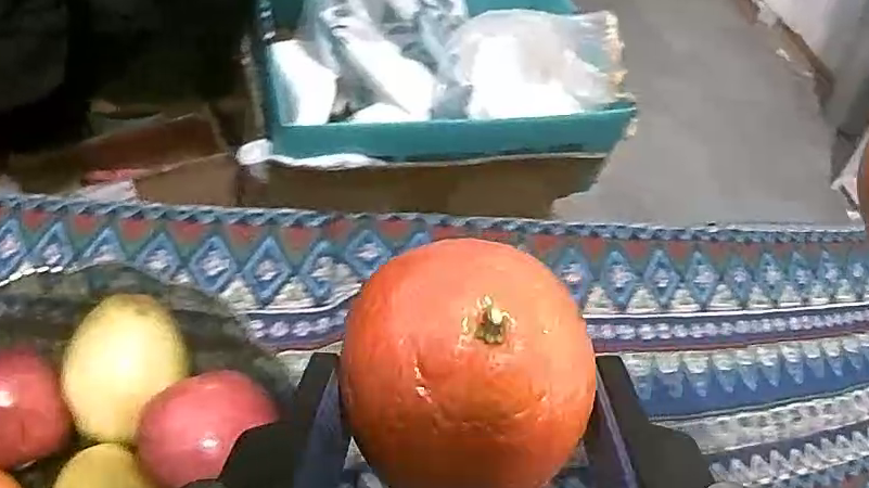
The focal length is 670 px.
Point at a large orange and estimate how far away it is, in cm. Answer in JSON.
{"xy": [468, 374], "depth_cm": 9.1}
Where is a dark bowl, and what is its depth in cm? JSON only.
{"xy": [34, 310], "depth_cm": 30.9}
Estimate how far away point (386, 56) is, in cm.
61.1
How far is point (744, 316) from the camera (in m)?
0.472
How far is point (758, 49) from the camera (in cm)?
167.0
